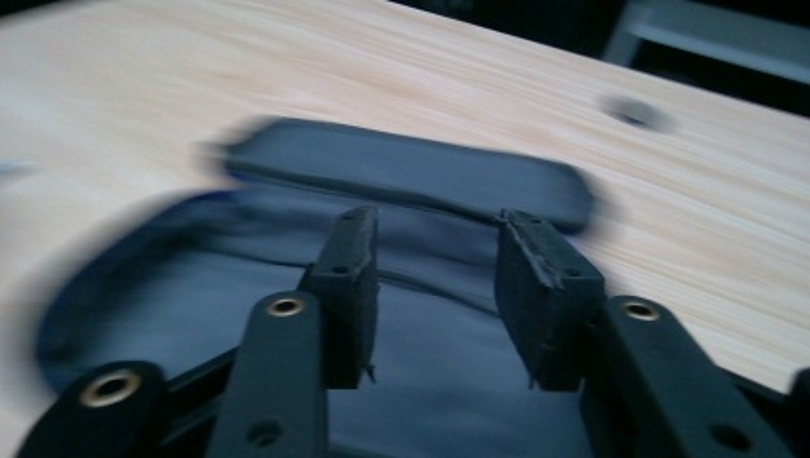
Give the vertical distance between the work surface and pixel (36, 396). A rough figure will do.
0 cm
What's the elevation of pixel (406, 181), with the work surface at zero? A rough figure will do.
2 cm
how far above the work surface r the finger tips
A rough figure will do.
9 cm
